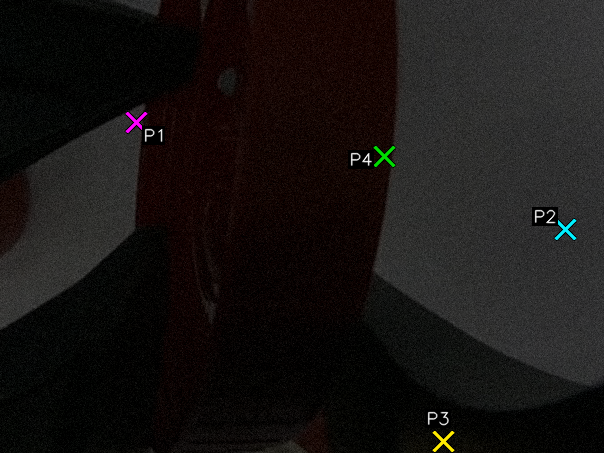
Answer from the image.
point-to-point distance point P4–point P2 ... 21.1 centimetres.
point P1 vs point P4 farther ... Point P1.
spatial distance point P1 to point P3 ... 29.9 centimetres.
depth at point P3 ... 5.6 centimetres.
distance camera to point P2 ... 28.3 centimetres.
